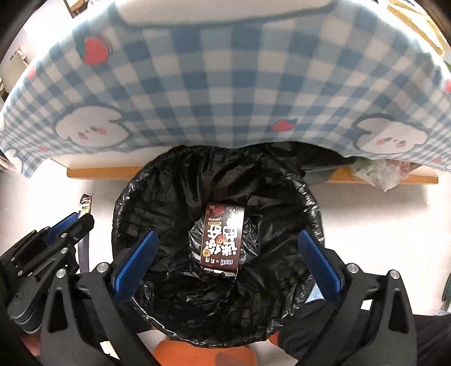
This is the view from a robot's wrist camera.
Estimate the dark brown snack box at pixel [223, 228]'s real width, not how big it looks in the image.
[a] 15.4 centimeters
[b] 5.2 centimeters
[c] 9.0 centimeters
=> [c] 9.0 centimeters
